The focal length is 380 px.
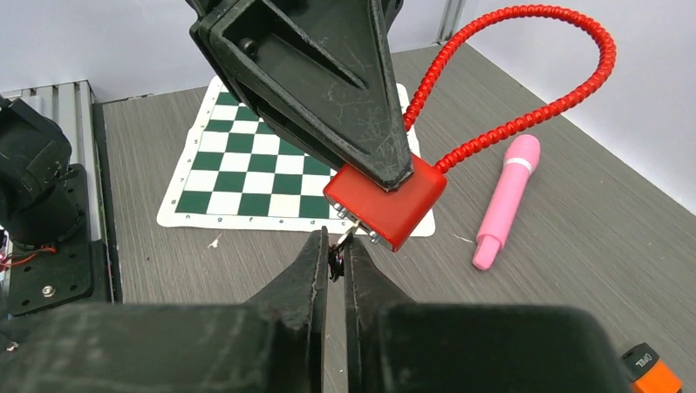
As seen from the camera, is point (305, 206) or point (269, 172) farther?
point (269, 172)

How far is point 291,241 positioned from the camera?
1.428 feet

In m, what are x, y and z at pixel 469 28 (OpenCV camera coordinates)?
(0.052, -0.072, 0.161)

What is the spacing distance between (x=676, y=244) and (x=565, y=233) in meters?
0.145

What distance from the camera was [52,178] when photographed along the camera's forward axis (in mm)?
350

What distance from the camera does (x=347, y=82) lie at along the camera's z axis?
134mm

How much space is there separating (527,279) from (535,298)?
0.024 meters

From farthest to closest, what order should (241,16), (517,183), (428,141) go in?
1. (428,141)
2. (517,183)
3. (241,16)

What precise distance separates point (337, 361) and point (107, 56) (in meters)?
0.592

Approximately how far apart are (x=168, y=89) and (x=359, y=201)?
67.4 centimetres

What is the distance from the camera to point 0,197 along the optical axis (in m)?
0.312

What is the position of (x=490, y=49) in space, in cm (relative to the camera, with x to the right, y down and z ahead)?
(29.4, -30.4, 78.0)

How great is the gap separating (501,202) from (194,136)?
42.5cm

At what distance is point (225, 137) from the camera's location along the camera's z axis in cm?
54.3

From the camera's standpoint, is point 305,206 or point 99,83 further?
point 99,83

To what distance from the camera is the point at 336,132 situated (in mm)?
129

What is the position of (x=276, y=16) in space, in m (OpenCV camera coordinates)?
(-0.025, -0.063, 0.132)

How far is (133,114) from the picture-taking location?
0.564 m

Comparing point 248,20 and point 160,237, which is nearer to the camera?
point 248,20

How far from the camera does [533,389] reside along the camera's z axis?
30mm

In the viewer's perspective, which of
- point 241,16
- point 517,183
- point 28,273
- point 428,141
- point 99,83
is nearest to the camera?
point 241,16

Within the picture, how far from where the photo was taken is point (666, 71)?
0.521 m

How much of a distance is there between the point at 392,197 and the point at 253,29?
0.257ft
